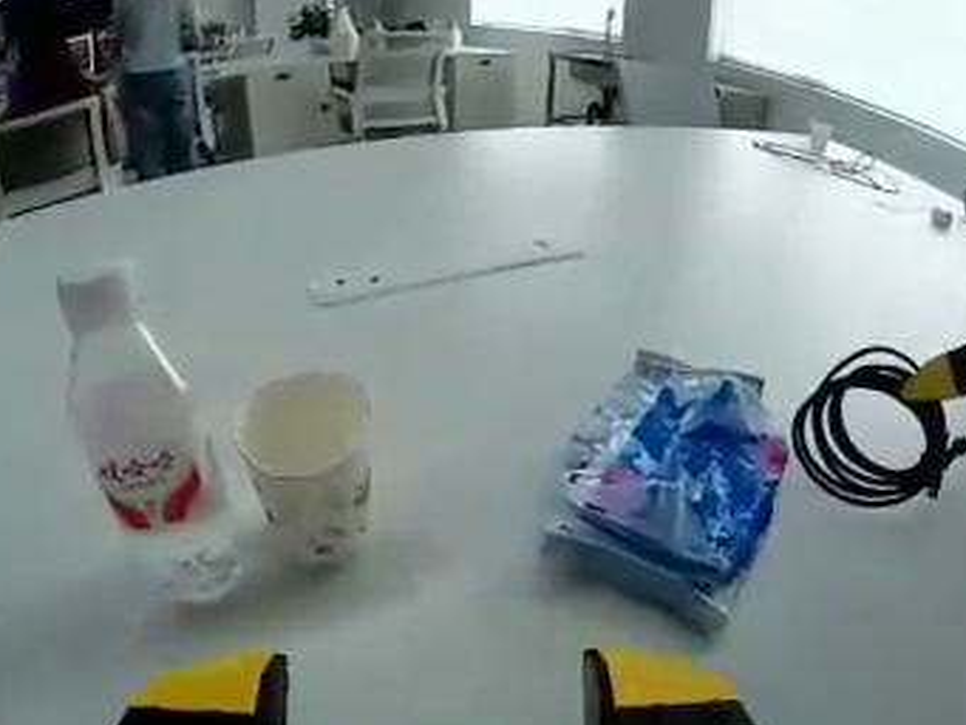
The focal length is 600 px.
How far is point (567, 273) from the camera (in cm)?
57.9
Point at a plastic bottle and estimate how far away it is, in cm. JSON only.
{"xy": [126, 392], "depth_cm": 20.3}
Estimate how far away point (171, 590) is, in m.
0.268
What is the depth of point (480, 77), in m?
3.199
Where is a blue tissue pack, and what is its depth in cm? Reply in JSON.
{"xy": [675, 468], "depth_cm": 30.5}
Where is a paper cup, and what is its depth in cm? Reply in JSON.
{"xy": [301, 429], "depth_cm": 29.7}
